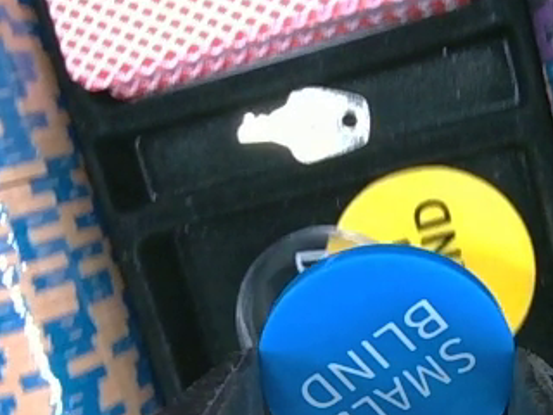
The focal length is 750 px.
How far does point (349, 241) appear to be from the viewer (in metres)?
0.181

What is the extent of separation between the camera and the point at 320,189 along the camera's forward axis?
18.4cm

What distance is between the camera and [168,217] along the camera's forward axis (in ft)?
0.609

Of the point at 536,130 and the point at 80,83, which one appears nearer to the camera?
the point at 536,130

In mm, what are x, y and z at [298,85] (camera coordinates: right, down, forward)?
(6, -28, 180)

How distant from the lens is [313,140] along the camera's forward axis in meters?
0.184

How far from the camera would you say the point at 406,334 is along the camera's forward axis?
137mm

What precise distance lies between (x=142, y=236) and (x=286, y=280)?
0.036m

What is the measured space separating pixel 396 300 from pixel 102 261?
0.075 metres

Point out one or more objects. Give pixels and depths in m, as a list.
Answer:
- yellow button (460,225): 0.173 m
- small key (301,121): 0.184 m
- blue SMALL BLIND button (387,357): 0.139 m

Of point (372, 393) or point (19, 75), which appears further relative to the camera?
point (19, 75)

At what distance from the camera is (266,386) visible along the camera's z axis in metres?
0.146

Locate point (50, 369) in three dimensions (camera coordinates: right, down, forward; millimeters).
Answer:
(-48, 35, 170)

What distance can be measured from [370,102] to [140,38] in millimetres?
53

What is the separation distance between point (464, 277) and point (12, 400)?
0.338ft

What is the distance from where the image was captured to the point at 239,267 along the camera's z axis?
0.196m

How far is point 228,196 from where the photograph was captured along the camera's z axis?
0.610 feet

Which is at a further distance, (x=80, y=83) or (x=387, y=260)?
(x=80, y=83)
